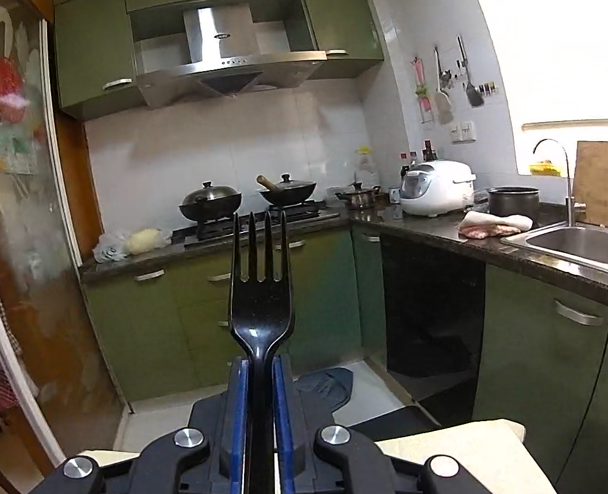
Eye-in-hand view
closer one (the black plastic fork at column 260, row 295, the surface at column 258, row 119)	the black plastic fork at column 260, row 295
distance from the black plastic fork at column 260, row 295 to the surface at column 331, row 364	5.9 ft
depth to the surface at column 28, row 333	2.8 ft
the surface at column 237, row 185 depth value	6.7 ft
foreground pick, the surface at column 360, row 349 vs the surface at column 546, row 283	the surface at column 546, row 283
